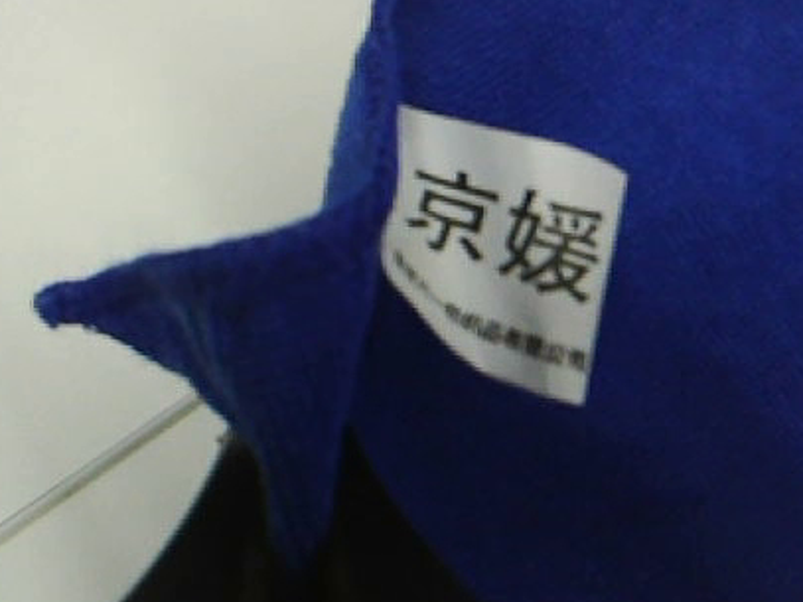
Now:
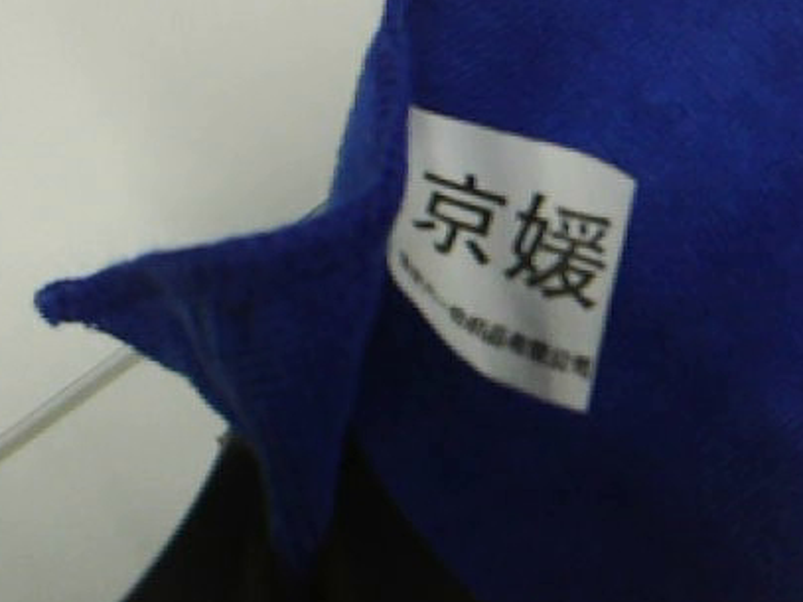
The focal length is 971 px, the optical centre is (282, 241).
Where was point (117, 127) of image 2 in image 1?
[188, 201]
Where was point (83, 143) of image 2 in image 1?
[159, 213]
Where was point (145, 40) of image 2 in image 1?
[210, 128]
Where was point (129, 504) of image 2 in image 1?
hidden
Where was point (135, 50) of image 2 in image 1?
[202, 136]
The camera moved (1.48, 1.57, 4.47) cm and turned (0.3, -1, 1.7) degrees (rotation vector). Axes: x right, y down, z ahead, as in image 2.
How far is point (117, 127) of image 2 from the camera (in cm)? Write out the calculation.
Same point in image 1: (188, 201)
Lens distortion: small
With the camera's turn undone = (188, 201) rotated by (-0.3, 1, -1.7) degrees = (204, 209)
Disparity in x = 204 - 117 = 87 px
Pixels from centre = 204 - 282 = -78 px
Depth = (focal length * move right - pixels from centre * move ahead) / disparity = (971 * 1.48 - (-78) * 4.47) / 87 = (1437.08 - (-348.66)) / 87 = 1785.74 / 87 = 20.5 cm
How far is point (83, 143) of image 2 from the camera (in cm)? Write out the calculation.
Same point in image 1: (159, 213)
Lens distortion: small
With the camera's turn undone = (159, 213) rotated by (-0.3, 1, -1.7) degrees = (175, 222)
Disparity in x = 175 - 83 = 92 px
Pixels from centre = 175 - 282 = -107 px
Depth = (focal length * move right - pixels from centre * move ahead) / disparity = (971 * 1.48 - (-107) * 4.47) / 92 = (1437.08 - (-478.29)) / 92 = 1915.37 / 92 = 20.8 cm
